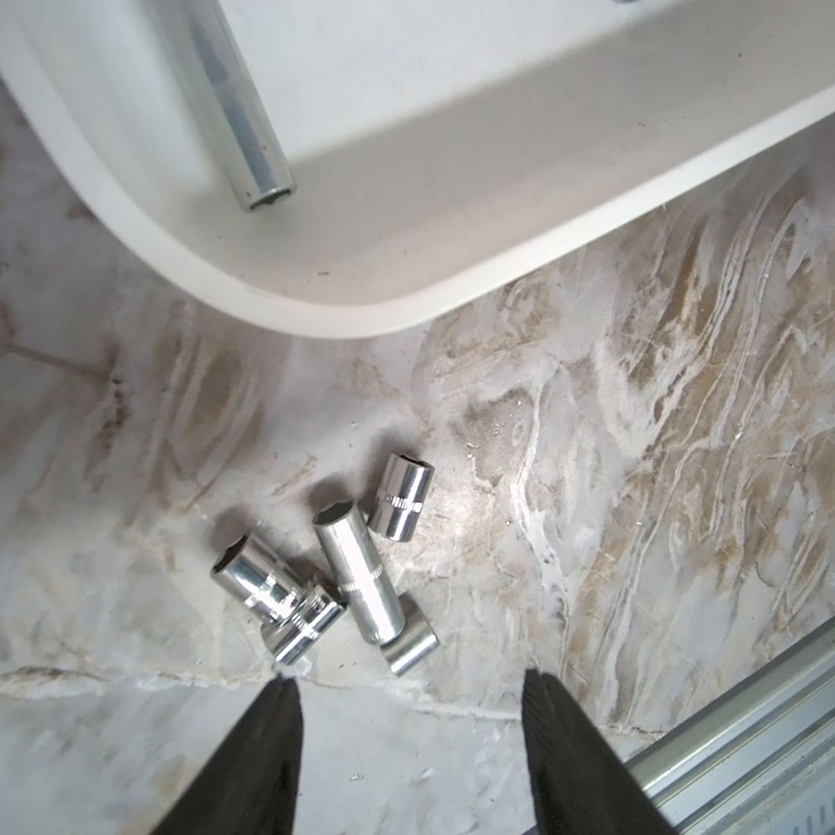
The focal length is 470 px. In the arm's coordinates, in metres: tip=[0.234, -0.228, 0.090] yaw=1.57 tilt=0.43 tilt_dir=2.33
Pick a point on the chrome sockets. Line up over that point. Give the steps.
Chrome sockets: at (360, 583)
Spot straight below the gripper: (354, 564)
Gap right in the image ~ 0.002 m
Gap up in the image ~ -0.006 m
Image right, in the arm's axes = (cos(yaw), sin(yaw)) = (cos(1.57), sin(1.57)) = (0.001, 1.000)
Image up, in the arm's axes = (-sin(yaw), cos(yaw)) = (-1.000, 0.001)
Move = gap right * image right + gap up * image up = 0.002 * (0.001, 1.000) + (-0.006) * (-1.000, 0.001) = (0.006, 0.002) m
Goal = tip + move = (0.234, -0.228) + (0.006, 0.002) = (0.240, -0.226) m
Length of the move = sqrt(0.006**2 + 0.002**2) = 0.006 m
Lined up before the move (within 0.02 m)? 0.006 < 0.02, so yes
